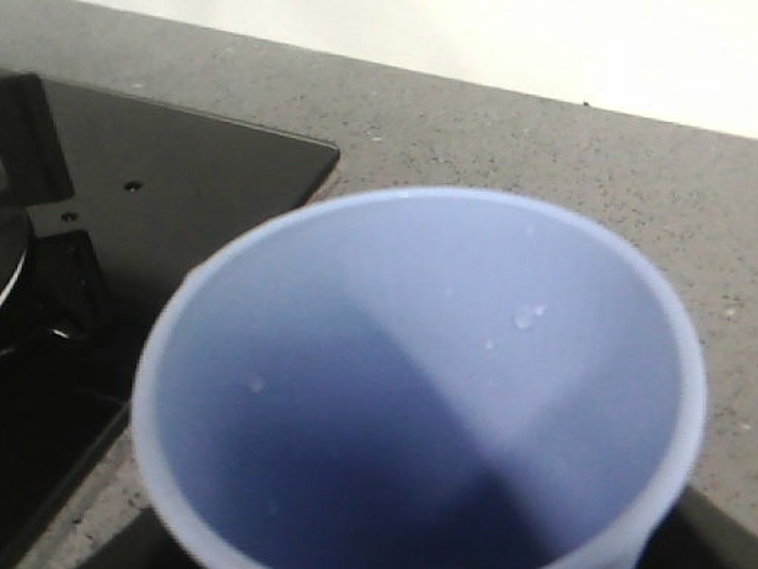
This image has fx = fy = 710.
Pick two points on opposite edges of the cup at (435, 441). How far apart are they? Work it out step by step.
True span ≈ 7.6 cm
Opposite edges: (134, 441), (699, 441)
Apparent span = 699 - 134 = 565 px
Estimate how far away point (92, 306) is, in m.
0.252
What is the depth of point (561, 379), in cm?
14.1
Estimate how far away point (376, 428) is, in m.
0.154
